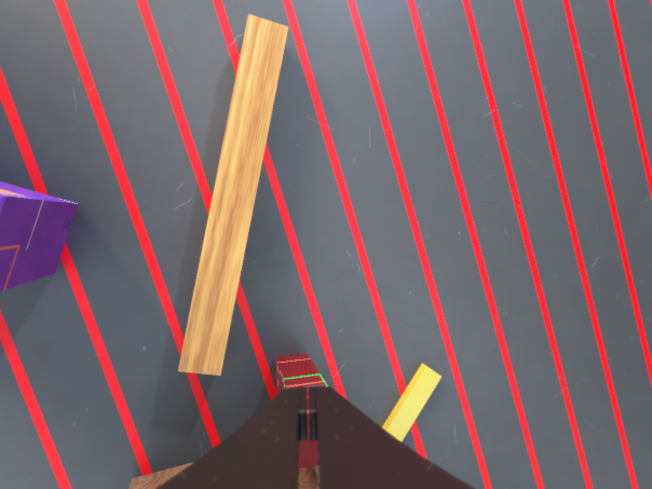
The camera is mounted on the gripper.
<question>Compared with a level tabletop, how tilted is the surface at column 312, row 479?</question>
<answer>around 90 degrees</answer>
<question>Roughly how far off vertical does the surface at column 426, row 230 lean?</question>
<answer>around 90 degrees</answer>
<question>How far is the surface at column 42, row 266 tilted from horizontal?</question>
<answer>around 90 degrees</answer>
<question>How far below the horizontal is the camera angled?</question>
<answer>around 74 degrees</answer>
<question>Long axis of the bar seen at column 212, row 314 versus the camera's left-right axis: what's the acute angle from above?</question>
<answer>around 79 degrees</answer>
